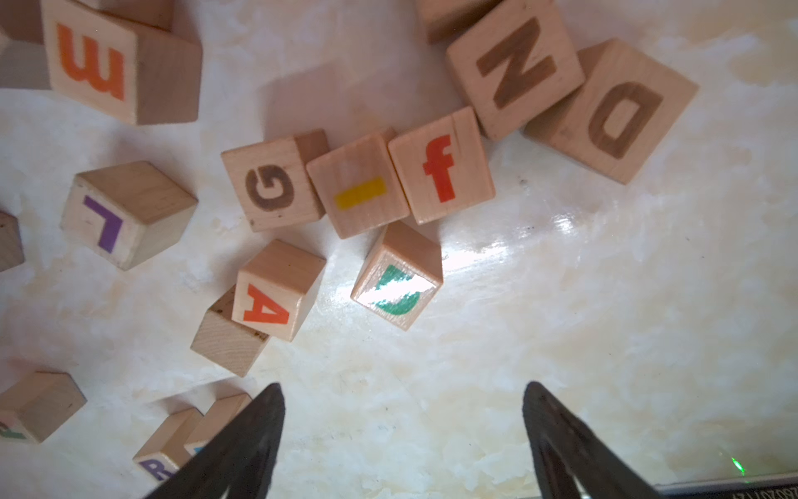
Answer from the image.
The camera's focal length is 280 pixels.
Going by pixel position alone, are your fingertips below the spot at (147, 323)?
Yes.
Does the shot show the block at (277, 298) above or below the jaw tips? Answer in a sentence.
In the shot, the block at (277, 298) is above the jaw tips.
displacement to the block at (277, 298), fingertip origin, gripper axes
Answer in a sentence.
Seen from the gripper's frame, the fingertips reach the block at (277, 298) by moving 0.054 meters left, 0.013 meters up and 0.035 meters forward.
